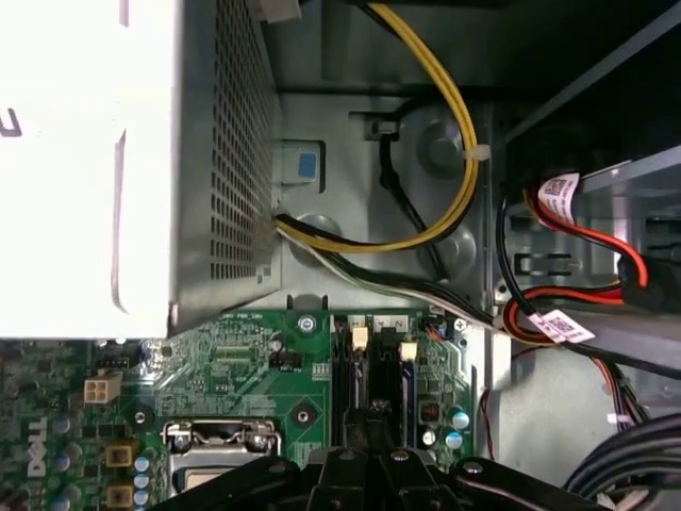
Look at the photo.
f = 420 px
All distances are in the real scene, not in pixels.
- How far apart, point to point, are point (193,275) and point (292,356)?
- 136 millimetres
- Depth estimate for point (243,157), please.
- 109 millimetres
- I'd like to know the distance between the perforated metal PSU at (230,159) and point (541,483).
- 98 millimetres
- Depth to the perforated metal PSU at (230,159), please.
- 92 millimetres
